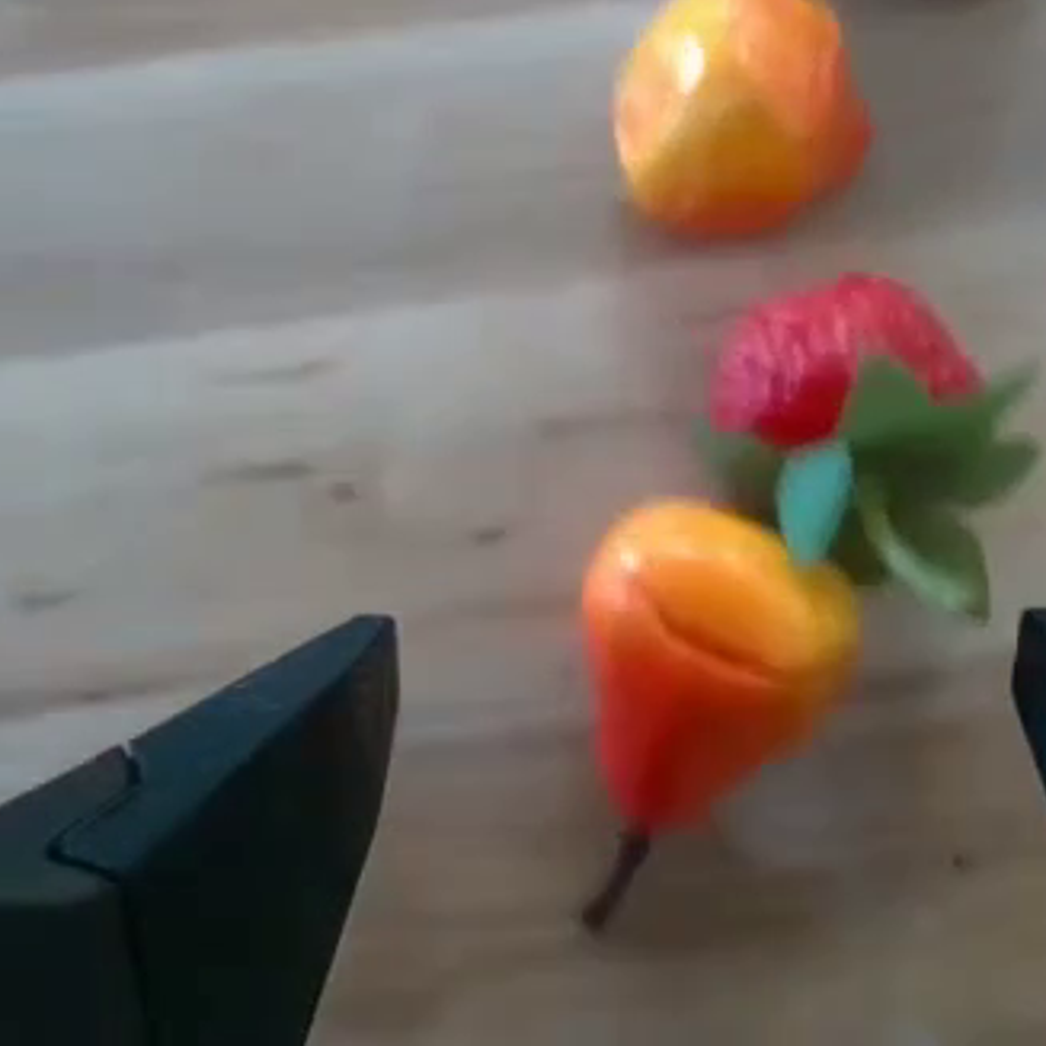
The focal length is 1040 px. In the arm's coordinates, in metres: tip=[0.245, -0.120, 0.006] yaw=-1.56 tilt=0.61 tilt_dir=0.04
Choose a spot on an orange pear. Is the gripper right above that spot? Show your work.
Orange pear: at (705, 663)
Going straight down, the gripper lands at: (727, 645)
Offset right in the picture ≈ -0.003 m
Offset up in the picture ≈ -0.002 m
Picture right, in the arm's axes = (cos(yaw), sin(yaw)) = (cos(-1.56), sin(-1.56)) = (0.011, -1.000)
Picture up, in the arm's axes = (-sin(yaw), cos(yaw)) = (1.000, 0.011)
Move = offset right * picture right + offset up * picture up = -0.003 * (0.011, -1.000) + (-0.002) * (1.000, 0.011) = (-0.002, 0.003) m
Target = tip + move = (0.245, -0.120) + (-0.002, 0.003) = (0.243, -0.117) m
Distance to move = sqrt((-0.002)^2 + 0.003^2) = 0.004 m
Lined up (within 0.02 m)? 0.004 < 0.02, so yes
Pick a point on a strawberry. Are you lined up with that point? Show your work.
Strawberry: at (849, 411)
Going straight down, the gripper lands at: (727, 645)
Offset right in the picture ≈ 0.012 m
Offset up in the picture ≈ 0.024 m
Picture right, in the arm's axes = (cos(yaw), sin(yaw)) = (cos(-1.56), sin(-1.56)) = (0.011, -1.000)
Picture up, in the arm's axes = (-sin(yaw), cos(yaw)) = (1.000, 0.011)
Move = offset right * picture right + offset up * picture up = 0.012 * (0.011, -1.000) + 0.024 * (1.000, 0.011) = (0.024, -0.012) m
Target = tip + move = (0.245, -0.120) + (0.024, -0.012) = (0.269, -0.132) m
Distance to move = sqrt(0.024^2 + (-0.012)^2) = 0.027 m
Lined up (within 0.02 m)? 0.027 >= 0.02, so no
